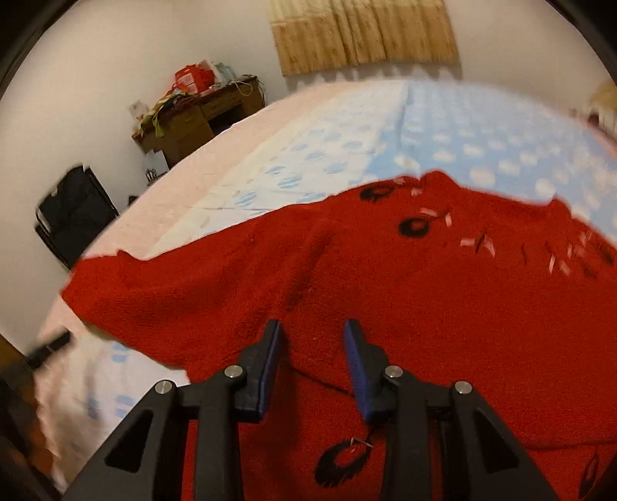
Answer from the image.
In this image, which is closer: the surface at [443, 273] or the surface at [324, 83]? the surface at [443, 273]
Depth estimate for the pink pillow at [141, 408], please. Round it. no pink pillow in this image
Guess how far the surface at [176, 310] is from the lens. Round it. 16 cm
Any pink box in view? nope
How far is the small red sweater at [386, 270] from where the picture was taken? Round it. 14 cm
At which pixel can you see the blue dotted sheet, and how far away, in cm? [482, 127], 28 cm
